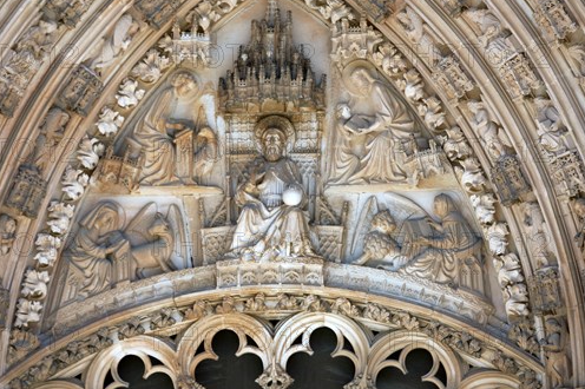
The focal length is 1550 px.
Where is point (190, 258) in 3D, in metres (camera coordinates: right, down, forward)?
(-0.78, 0.49, 11.80)

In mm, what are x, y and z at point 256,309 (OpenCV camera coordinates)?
(-269, 859, 11583)

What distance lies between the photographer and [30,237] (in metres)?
11.5

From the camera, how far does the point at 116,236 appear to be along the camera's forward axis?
11789 millimetres

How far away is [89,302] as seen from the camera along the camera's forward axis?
458 inches

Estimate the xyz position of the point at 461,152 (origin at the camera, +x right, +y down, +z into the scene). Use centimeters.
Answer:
(126, -31, 1154)

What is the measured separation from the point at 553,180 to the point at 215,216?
2.59 meters

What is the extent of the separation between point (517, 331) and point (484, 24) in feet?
7.31

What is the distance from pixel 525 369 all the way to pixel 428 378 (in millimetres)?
747

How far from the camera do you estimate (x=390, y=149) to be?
11.8 metres

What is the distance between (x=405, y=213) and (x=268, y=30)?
69.0 inches

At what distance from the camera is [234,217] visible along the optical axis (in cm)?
1185

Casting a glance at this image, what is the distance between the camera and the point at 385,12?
11603 mm

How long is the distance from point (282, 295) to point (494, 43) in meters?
2.43

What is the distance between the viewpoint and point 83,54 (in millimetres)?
11485

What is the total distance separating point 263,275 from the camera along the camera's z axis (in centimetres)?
1160

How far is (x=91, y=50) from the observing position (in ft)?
37.8

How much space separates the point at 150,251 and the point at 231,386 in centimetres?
119
